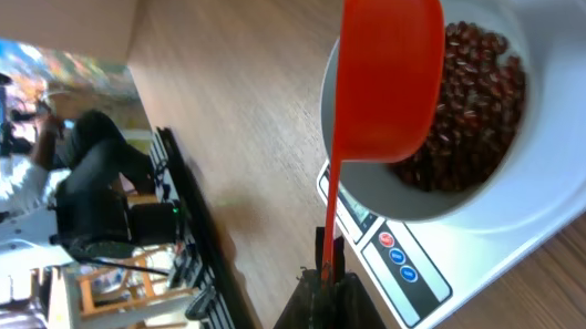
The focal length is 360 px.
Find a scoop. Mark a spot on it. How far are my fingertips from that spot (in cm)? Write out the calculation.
Where the fingertips would meet: pixel (336, 289), depth ≈ 9.5 cm
Scoop: pixel (390, 54), depth ≈ 9.9 cm
Forward = object depth - fingertip depth = 9.9 - 9.5 = 0.4 cm
Right of the fingertips ≈ 1.5 cm
Down from the fingertips ≈ -6.3 cm
Total distance = √(forward² + right² + down²) = √(0.4² + 1.5² + (-6.3)²) = 6.5 cm
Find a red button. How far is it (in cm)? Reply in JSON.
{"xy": [386, 236], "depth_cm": 26.5}
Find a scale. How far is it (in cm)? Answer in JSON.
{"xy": [432, 261], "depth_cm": 23.4}
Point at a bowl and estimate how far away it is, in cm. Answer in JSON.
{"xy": [474, 3], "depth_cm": 17.4}
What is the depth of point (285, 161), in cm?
39.3
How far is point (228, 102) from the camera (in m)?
0.491
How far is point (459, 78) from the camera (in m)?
0.194
